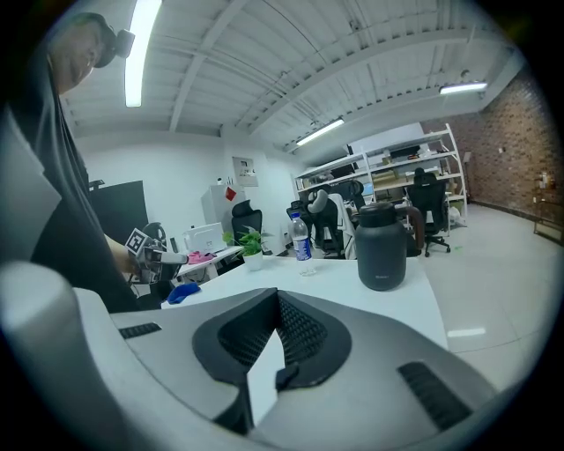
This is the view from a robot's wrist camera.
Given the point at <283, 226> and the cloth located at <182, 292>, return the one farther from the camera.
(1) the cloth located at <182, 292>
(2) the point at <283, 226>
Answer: (2)
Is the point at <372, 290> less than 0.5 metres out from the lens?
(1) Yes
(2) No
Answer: (1)
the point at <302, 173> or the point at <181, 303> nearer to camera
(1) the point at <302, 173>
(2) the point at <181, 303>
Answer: (2)
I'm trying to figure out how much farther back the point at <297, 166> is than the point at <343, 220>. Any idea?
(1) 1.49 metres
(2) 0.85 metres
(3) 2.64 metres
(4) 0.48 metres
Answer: (3)
